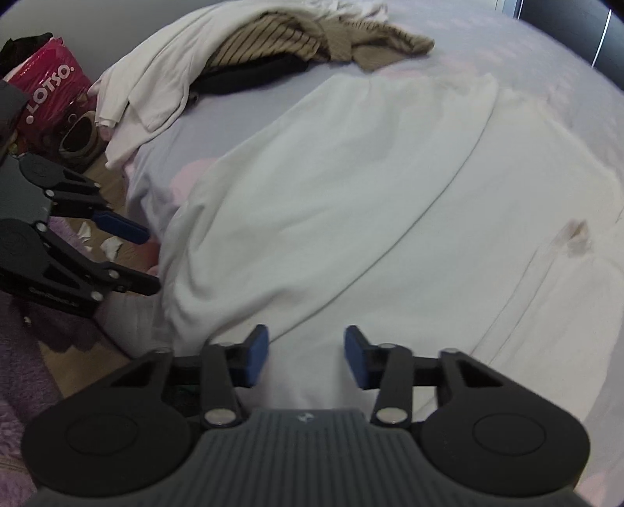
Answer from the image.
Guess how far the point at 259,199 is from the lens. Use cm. 22.2
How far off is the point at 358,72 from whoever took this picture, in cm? 32.2
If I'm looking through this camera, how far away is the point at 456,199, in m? 0.216
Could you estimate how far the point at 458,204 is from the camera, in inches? 8.4
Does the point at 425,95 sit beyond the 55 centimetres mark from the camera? no
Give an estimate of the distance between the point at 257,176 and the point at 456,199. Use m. 0.167
